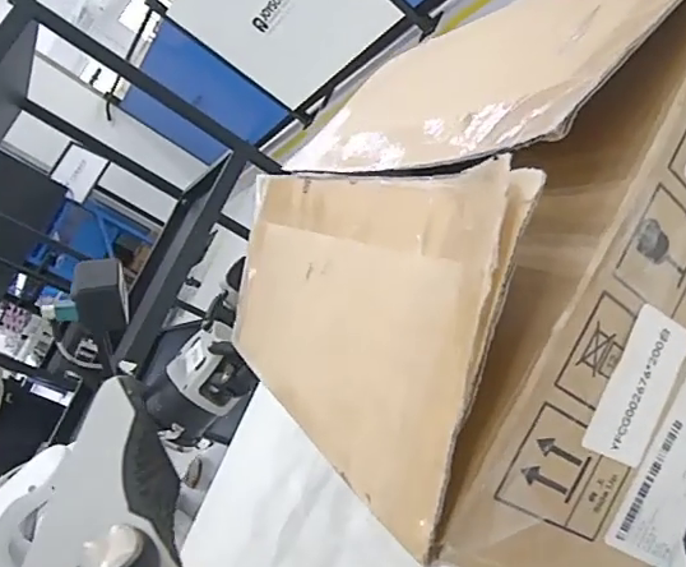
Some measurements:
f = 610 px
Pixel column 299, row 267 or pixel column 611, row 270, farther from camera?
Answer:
pixel column 299, row 267
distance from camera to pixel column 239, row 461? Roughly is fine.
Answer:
776 mm
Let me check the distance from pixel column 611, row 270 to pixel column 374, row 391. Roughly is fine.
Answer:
85 mm
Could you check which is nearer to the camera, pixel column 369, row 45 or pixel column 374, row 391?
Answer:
pixel column 374, row 391
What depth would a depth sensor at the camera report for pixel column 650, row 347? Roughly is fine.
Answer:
193 mm
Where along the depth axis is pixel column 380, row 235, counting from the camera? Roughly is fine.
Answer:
213 mm
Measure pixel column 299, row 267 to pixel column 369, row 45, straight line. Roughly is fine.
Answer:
3300 mm
